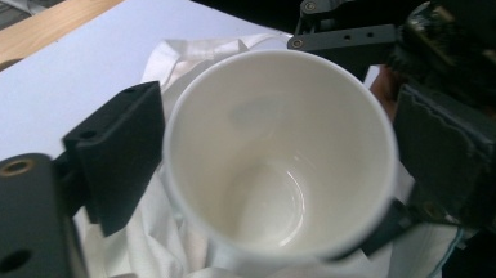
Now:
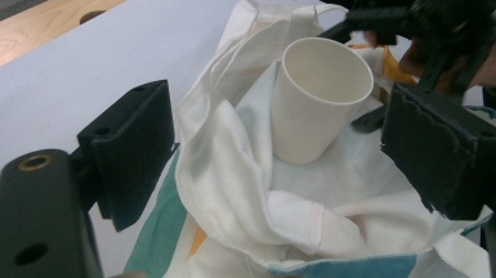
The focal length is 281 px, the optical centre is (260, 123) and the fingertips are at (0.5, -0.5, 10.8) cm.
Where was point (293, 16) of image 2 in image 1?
[215, 54]
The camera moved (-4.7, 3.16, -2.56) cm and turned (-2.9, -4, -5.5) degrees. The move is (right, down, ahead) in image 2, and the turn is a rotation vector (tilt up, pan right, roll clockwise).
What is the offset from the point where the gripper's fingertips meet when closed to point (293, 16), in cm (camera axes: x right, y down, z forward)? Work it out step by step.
In image 1: (215, 54)
Lens distortion: small
Corrected for the turn = (215, 54) rotated by (2.9, 4, 5.5) degrees = (242, 36)
Shift in x = 242 − 293 = -51 px
Pixels from centre = 242 − 260 = -18 px
Depth = (focal length × move right − pixels from centre × move ahead) / shift = (281 × (-4.7) − (-18) × (-2.56)) / (-51) = (-1320.7 − 46.08) / (-51) = -1366.78 / (-51) = 26.8 cm
Right of the camera ≈ 3.2 cm
Down from the camera ≈ -10.4 cm
Offset = (right, down, depth) − fingertips = (3.2, -10.4, 26.8) − (0.5, -0.5, 10.8) = (2.7, -9.9, 16.0) cm
Between the fingers? no
